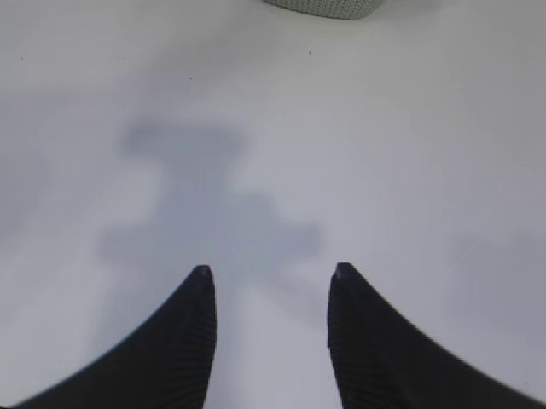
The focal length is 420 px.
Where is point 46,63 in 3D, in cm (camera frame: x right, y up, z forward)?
(-19.7, 10.8, 36.5)

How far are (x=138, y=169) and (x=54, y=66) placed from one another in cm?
12.3

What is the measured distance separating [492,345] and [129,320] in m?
0.27

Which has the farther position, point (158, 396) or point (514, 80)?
point (514, 80)

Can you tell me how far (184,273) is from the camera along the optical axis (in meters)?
0.32

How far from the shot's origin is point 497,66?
38.6 cm

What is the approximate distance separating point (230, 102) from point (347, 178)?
120 mm

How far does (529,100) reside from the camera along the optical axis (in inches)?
14.84

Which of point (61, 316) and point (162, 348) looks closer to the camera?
point (162, 348)

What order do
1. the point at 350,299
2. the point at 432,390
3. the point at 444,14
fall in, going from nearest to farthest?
the point at 432,390, the point at 350,299, the point at 444,14

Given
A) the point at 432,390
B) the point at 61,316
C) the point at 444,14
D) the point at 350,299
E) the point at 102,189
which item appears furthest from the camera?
the point at 444,14

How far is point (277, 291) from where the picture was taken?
31.6cm

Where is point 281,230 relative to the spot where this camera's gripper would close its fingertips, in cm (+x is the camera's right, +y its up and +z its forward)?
(0.7, -0.8, 20.9)

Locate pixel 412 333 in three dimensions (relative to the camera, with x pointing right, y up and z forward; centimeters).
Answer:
(2.7, -2.8, 8.2)

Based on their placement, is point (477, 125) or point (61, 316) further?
point (477, 125)

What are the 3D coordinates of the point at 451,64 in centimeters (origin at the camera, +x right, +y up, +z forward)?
(16.2, 11.3, 38.5)

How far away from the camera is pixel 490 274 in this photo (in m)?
0.33

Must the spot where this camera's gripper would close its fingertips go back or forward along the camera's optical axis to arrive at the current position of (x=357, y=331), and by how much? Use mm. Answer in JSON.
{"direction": "back", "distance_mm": 32}

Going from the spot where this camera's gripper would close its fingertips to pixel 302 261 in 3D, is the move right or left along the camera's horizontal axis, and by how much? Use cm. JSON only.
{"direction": "right", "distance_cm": 2.3}

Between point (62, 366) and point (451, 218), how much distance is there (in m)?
0.31

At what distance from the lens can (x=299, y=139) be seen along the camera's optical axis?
13.98 inches

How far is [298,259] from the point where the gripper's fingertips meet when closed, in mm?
206

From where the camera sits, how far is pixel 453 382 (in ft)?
0.21

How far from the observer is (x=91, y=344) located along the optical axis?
0.983 ft

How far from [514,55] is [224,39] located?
0.27m

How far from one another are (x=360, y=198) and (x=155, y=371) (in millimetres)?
288

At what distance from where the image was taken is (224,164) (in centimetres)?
34.5
